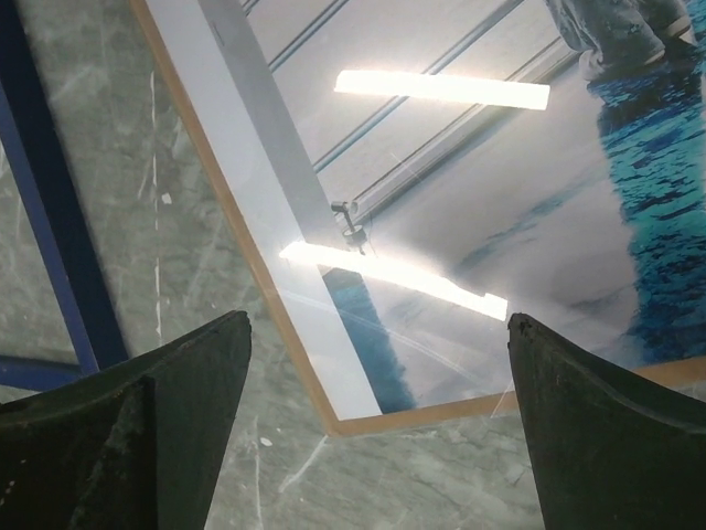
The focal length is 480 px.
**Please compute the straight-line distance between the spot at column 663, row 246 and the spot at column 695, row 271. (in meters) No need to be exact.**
Approx. 0.01 m

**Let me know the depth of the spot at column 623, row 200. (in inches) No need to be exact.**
Approx. 6 in

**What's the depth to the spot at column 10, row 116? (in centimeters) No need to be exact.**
Approx. 28 cm

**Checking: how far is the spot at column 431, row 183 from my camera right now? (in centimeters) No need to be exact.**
Approx. 17 cm

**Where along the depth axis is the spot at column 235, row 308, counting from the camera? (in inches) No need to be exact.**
Approx. 10 in

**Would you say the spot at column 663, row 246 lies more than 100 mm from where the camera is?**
Yes

